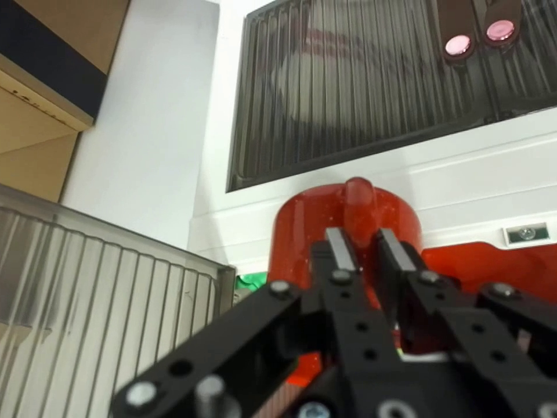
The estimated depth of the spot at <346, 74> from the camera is 31.3 cm.
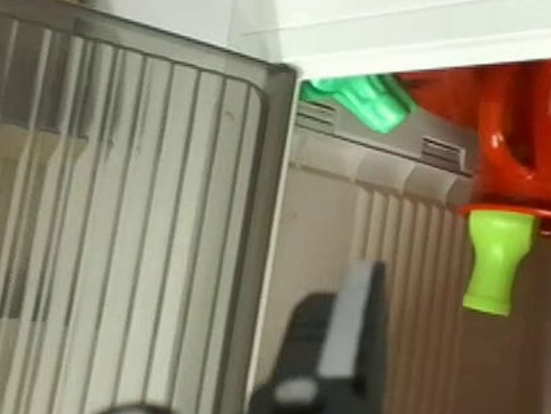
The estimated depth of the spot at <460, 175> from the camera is 53.6 cm.
